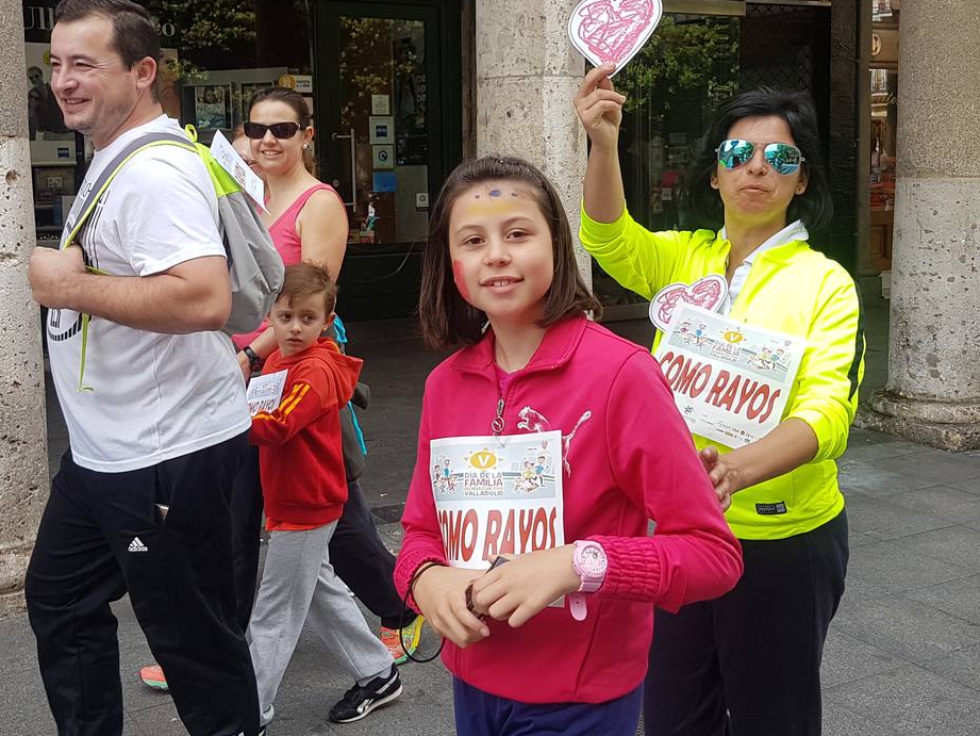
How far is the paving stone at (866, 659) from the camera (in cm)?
425.4
